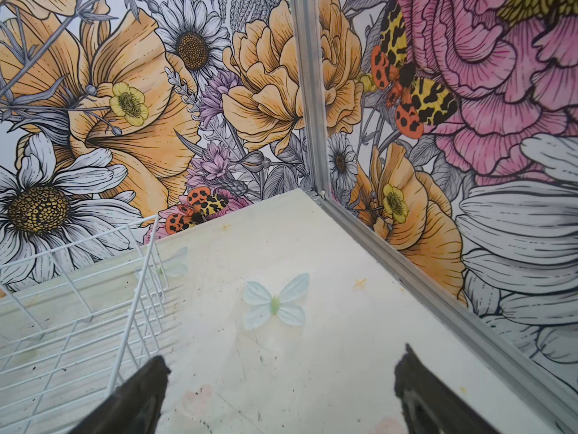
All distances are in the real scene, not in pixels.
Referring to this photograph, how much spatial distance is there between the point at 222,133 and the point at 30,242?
427mm

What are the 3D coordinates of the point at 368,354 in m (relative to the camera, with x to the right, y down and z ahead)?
(0.088, 0.143, 0.266)

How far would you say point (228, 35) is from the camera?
1.482 feet

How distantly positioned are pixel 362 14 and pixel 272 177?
33.3 cm

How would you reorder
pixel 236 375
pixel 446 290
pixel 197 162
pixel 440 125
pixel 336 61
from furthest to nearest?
pixel 197 162, pixel 336 61, pixel 446 290, pixel 440 125, pixel 236 375

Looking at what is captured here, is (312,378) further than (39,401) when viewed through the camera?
No

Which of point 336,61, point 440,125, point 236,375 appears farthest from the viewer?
point 336,61

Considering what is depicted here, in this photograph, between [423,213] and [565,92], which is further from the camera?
[423,213]

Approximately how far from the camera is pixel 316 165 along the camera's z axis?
1.959ft

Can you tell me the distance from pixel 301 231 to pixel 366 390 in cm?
26.8

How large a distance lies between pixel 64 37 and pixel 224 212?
37.7 centimetres

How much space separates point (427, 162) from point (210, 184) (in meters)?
0.423

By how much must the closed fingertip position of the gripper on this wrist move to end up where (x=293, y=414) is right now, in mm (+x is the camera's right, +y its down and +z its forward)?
(8, 127, 139)

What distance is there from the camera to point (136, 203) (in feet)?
1.660

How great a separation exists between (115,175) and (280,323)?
420mm

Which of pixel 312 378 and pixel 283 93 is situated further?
pixel 283 93

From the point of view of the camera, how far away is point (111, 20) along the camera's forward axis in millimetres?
386

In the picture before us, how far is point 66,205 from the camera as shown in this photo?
458 millimetres

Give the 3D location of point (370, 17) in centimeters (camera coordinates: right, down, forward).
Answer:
(11.1, -25.4, 35.0)

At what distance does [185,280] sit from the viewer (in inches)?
16.18

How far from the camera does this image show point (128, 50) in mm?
407

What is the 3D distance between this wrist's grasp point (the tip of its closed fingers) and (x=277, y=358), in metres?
0.212

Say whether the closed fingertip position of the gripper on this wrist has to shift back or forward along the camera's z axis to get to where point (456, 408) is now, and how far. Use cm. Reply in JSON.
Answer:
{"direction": "back", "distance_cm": 2.7}

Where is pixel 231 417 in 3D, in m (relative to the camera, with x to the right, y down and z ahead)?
(-0.059, 0.191, 0.236)

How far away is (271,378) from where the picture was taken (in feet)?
0.854

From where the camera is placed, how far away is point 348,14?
0.388 meters

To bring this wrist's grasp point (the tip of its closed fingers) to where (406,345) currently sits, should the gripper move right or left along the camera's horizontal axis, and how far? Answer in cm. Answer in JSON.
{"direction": "right", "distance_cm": 13.5}
